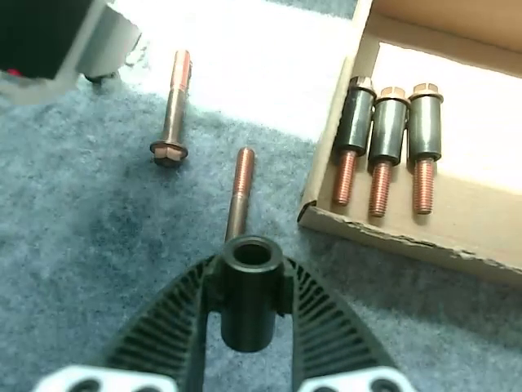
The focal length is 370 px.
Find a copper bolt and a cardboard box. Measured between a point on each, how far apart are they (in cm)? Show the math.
Copper bolt: at (381, 177), depth ≈ 20.5 cm
Cardboard box: at (471, 232), depth ≈ 20.8 cm
Gap across the image ≈ 6.0 cm
Depth gap = 20.8 - 20.5 = 0.3 cm
Distance = √(gap across the image² + depth gap²) = √(6.0² + 0.3²) = 6.0 cm
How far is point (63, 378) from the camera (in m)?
0.069
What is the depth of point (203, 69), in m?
0.229
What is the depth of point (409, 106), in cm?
21.4
